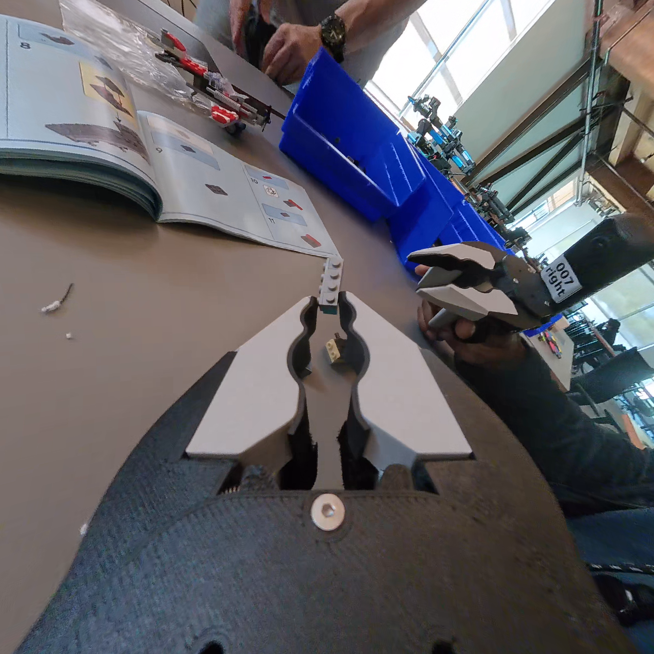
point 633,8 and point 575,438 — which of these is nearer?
point 575,438

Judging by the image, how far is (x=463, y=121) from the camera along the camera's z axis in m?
3.900

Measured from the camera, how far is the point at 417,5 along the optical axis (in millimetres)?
551

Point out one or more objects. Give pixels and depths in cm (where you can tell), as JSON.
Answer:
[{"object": "teal brick", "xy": [329, 309], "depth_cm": 14.7}, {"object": "dark pin", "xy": [337, 337]}, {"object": "watch", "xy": [333, 33], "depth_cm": 51.8}]

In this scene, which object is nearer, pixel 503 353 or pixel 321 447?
pixel 321 447

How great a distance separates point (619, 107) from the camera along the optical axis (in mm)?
4383

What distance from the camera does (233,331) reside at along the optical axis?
181 mm

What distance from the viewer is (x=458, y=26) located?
280.7cm

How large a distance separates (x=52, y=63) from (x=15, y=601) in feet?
0.860

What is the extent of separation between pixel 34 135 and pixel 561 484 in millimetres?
559

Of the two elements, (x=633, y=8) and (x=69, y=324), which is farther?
(x=633, y=8)

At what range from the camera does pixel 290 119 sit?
350mm

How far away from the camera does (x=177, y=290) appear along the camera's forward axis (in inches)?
6.76

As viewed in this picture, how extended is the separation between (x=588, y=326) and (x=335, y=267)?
558.9 centimetres

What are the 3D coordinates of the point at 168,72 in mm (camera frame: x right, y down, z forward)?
(-174, -279, 300)

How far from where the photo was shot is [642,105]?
4102 mm

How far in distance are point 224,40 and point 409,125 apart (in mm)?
3688

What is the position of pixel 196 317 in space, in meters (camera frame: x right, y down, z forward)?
(-0.081, -0.006, 0.170)
